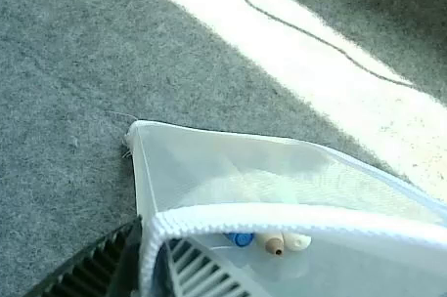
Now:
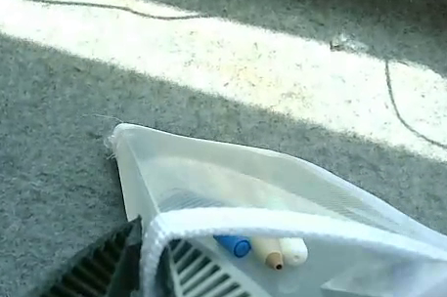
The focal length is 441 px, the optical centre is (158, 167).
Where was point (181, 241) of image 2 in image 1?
moved
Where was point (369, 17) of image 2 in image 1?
out of view
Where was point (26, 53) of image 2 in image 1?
[233, 57]
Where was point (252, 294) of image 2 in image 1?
on the gripper
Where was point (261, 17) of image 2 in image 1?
out of view
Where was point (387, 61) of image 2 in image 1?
out of view
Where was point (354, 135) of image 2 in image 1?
out of view
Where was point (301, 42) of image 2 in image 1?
out of view
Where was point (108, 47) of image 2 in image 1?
[311, 81]
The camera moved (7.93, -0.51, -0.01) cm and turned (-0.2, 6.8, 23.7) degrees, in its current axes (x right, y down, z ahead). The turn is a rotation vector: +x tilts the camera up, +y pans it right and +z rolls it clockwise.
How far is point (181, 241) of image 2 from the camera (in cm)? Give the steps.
In image 1: it moved, so can't triangulate
Estimated depth ≈ 12.0 cm
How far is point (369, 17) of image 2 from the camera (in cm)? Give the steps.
In image 1: out of view, so can't triangulate
Estimated depth ≈ 37.2 cm
